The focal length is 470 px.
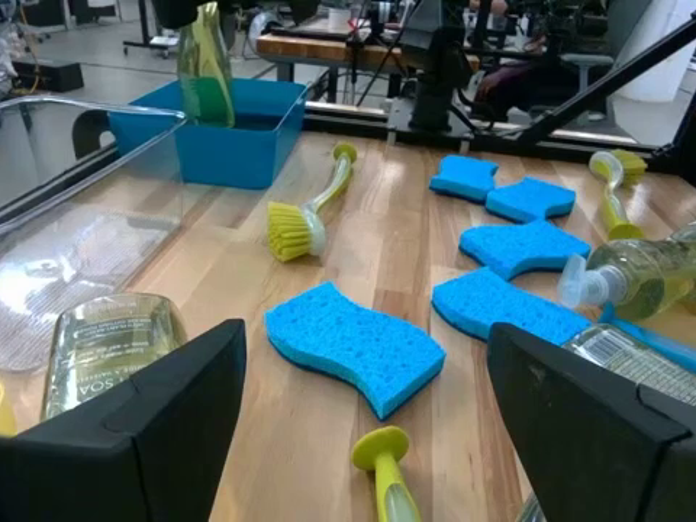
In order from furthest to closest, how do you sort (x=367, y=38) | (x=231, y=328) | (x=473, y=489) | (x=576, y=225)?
(x=367, y=38) → (x=576, y=225) → (x=473, y=489) → (x=231, y=328)

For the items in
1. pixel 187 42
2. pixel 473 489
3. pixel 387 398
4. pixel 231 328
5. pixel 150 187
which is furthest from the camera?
pixel 187 42

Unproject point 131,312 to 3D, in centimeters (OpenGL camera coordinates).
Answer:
(-10.7, -2.5, -22.6)

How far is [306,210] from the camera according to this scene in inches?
16.52

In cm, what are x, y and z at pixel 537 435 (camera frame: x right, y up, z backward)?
(3.5, -3.3, -8.8)

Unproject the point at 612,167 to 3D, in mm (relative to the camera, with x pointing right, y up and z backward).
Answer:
(346, 122, -621)

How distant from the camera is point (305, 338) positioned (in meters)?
0.298

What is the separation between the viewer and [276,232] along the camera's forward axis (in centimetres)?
39.6

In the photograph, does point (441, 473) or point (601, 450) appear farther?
point (441, 473)

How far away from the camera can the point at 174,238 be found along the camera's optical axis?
42.0cm

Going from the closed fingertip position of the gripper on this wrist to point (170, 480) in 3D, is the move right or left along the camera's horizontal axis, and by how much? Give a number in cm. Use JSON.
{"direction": "left", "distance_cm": 3.2}

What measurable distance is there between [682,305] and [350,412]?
31.3 centimetres

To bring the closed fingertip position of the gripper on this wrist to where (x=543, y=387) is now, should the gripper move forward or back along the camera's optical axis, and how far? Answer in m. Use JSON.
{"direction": "back", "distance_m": 0.025}

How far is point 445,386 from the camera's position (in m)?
0.294

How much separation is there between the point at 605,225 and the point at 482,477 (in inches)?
14.89

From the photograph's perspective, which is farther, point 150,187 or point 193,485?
point 150,187

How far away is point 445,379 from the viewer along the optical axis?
11.78 inches

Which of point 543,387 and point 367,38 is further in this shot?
point 367,38

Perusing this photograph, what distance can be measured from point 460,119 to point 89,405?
72.5 centimetres

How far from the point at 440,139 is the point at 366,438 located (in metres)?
0.558

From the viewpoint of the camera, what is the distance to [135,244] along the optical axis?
1.227 ft

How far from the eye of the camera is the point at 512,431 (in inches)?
3.80

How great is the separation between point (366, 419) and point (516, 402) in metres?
0.184

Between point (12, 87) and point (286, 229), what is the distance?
13.679ft

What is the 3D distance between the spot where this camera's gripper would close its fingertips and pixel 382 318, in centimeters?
21.2

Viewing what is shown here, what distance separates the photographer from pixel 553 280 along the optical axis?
1.347ft

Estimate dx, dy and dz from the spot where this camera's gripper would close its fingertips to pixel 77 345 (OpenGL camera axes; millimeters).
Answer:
(-128, -18, -96)
